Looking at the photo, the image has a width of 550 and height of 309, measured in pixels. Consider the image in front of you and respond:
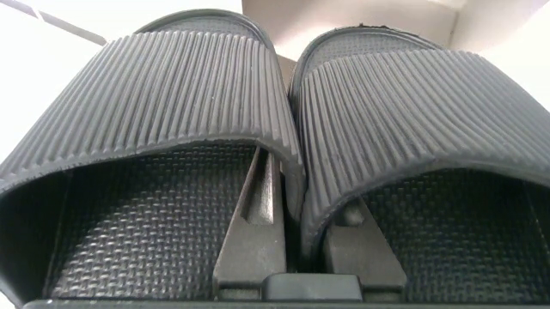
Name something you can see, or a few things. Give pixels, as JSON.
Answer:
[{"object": "black slippers", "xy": [198, 86]}]

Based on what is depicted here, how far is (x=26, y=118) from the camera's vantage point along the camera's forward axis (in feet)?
3.48
